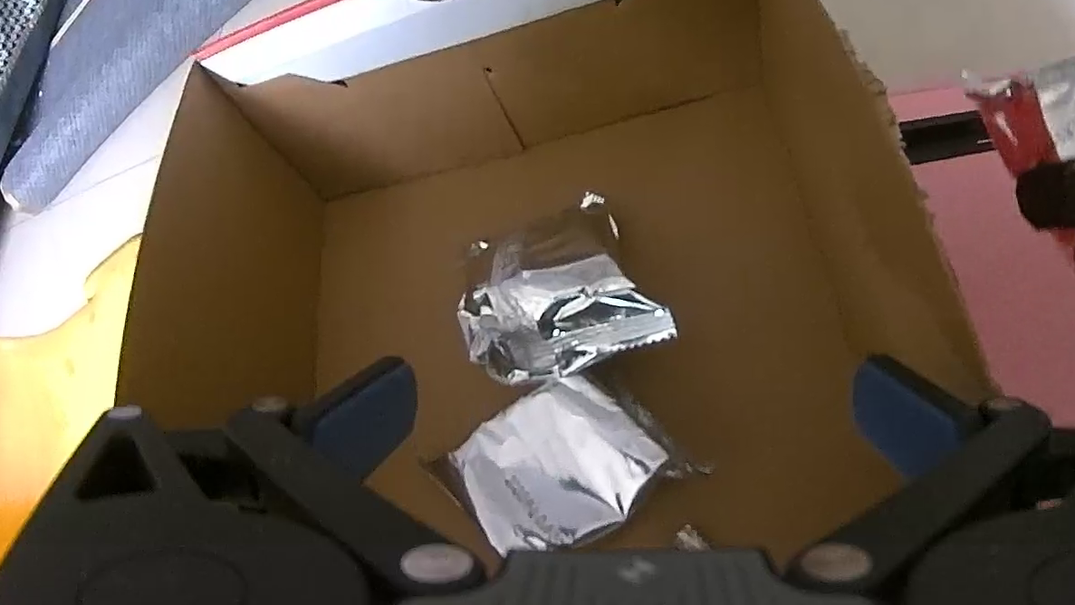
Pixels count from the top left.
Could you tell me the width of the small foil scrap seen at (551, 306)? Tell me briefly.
That'd be about 5.8 cm.

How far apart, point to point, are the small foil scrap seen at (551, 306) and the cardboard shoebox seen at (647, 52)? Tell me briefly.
Roughly 12.0 cm in a straight line.

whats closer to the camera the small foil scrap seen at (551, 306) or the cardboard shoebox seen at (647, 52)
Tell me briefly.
The small foil scrap, it seems.

